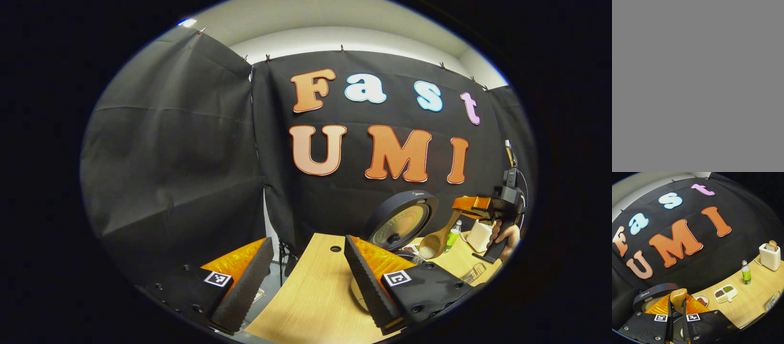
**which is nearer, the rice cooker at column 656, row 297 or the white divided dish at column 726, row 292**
rice cooker

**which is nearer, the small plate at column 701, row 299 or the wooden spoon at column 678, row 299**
wooden spoon

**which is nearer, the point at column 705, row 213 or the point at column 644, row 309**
point at column 644, row 309

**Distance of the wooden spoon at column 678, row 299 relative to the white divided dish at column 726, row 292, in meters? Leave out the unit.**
0.509

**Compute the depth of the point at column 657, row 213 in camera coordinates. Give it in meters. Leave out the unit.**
0.488

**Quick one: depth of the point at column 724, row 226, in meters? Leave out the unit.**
0.578

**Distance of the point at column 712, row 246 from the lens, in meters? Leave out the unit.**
0.611

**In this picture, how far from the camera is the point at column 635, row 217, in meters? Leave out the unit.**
0.460

